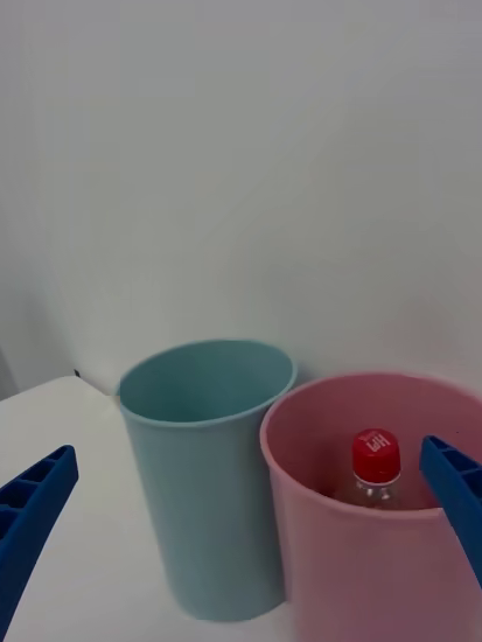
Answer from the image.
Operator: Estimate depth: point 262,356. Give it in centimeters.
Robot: Point 262,356 sits about 47.2 cm away.
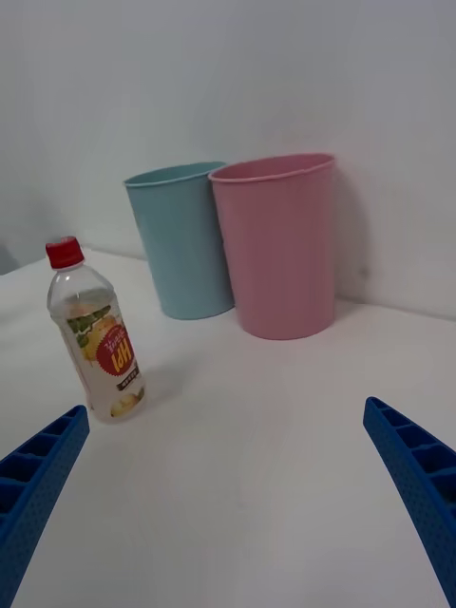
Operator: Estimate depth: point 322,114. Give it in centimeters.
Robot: Point 322,114 sits about 49.8 cm away.
